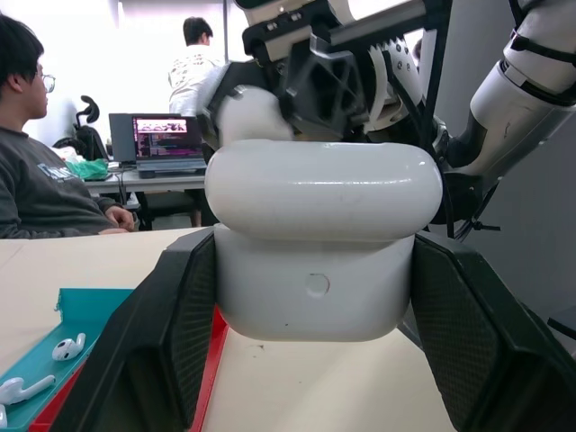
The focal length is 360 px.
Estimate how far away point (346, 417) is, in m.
0.27
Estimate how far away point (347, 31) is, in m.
0.14
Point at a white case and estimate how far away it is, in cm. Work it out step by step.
Position in the image: (315, 283)
Endpoints: (215, 238), (412, 242)
Size in the image = sqrt((412 - 215)^2 + (242 - 238)^2) = 197 px
Actual size: about 4.9 cm
Distance = focal length * actual size / size in the image = 360 * 4.9 / 197 = 9.0 cm
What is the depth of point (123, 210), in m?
1.05
